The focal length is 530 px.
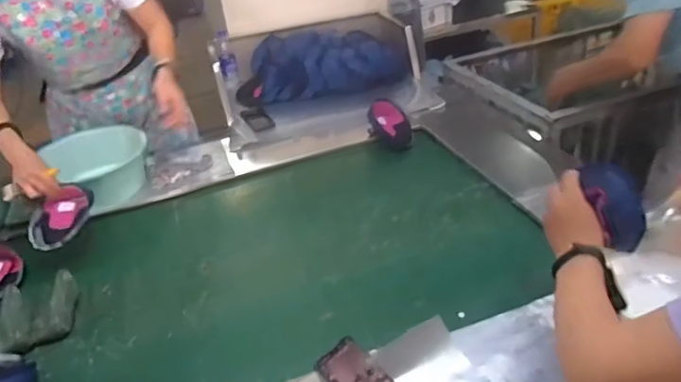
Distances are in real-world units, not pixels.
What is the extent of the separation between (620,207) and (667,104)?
97.9 centimetres

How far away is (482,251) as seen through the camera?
1.172 metres

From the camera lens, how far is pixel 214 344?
1022 millimetres

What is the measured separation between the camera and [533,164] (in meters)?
1.510

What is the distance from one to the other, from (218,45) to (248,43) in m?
0.125

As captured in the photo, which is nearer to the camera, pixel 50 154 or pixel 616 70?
pixel 50 154

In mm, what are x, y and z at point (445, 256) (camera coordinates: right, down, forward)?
(237, 148, 1193)

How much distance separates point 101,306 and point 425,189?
2.801 feet

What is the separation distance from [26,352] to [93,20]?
0.882m

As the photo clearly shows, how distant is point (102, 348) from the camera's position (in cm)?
105.8

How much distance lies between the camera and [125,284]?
1.238m

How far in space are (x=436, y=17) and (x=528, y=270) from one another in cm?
180.2

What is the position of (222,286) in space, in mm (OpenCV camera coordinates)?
(-261, 213, 1175)

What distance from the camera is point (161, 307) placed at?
1151 millimetres

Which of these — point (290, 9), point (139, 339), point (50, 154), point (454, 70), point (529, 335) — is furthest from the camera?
point (290, 9)

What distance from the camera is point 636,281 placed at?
957mm

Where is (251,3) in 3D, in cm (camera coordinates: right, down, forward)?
(-35.0, -73.5, 207.8)

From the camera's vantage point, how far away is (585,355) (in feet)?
1.801

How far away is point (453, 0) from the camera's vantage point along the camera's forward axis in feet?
8.353

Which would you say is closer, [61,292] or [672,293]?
[672,293]

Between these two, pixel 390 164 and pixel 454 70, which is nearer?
pixel 390 164

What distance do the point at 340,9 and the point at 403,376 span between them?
178.3cm

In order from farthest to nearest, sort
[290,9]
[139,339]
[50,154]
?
1. [290,9]
2. [50,154]
3. [139,339]
